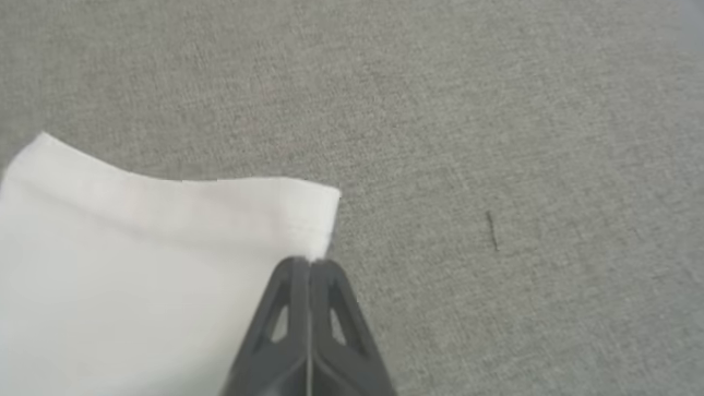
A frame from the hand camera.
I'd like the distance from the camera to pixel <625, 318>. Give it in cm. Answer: about 16.2cm
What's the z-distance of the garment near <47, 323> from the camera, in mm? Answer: about 128mm
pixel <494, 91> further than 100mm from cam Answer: yes
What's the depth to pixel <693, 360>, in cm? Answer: about 15.9cm
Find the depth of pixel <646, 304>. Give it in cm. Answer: about 16.5cm
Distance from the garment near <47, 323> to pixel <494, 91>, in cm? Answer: about 15.8cm
